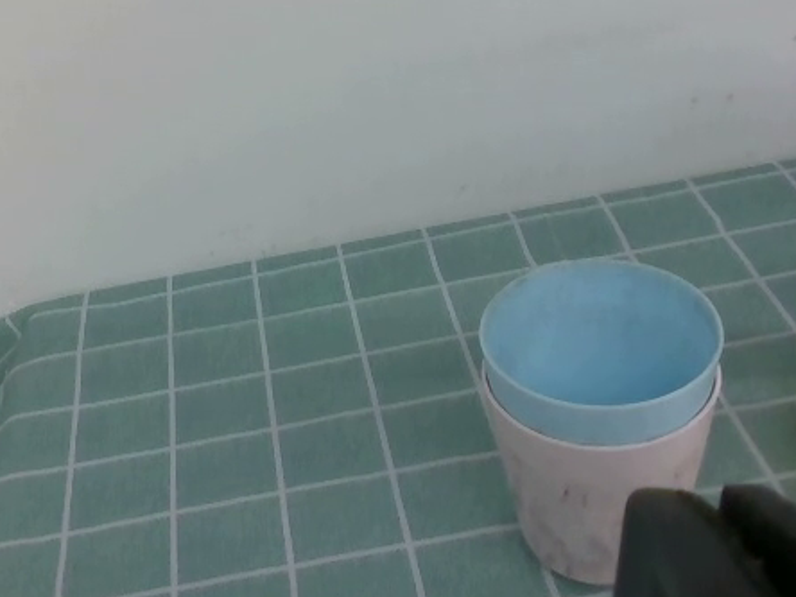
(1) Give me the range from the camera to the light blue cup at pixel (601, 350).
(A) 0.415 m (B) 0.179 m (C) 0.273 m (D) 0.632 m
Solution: A
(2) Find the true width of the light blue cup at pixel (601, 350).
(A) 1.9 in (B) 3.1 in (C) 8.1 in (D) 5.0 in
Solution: B
